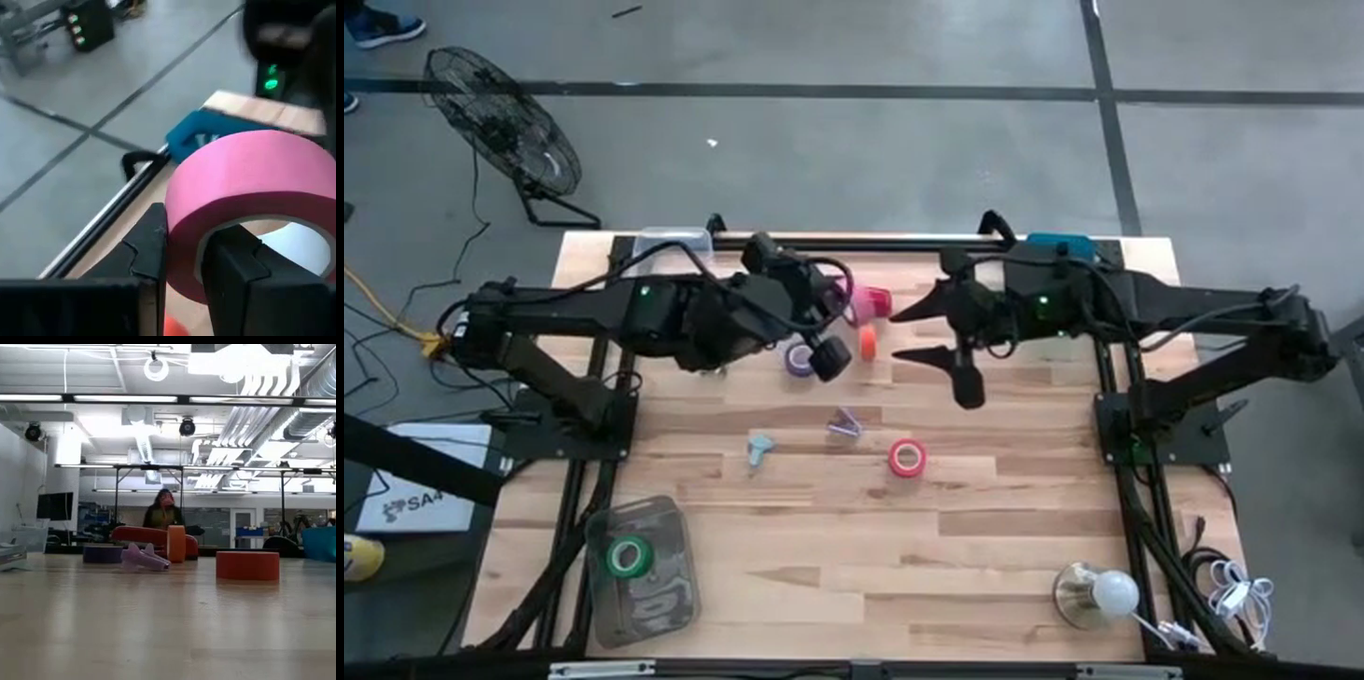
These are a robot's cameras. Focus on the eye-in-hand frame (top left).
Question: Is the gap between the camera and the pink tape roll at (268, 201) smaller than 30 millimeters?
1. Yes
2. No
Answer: 2

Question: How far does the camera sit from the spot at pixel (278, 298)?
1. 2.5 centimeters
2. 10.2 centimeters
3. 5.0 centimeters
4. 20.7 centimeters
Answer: 3

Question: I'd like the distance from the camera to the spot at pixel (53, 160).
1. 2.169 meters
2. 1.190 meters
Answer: 1

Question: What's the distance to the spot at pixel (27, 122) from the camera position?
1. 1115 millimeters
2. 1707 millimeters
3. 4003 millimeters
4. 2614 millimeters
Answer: 4

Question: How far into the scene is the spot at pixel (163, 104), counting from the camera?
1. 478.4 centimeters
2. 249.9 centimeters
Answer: 2

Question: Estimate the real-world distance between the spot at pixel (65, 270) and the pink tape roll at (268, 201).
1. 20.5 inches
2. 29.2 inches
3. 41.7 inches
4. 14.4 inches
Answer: 1

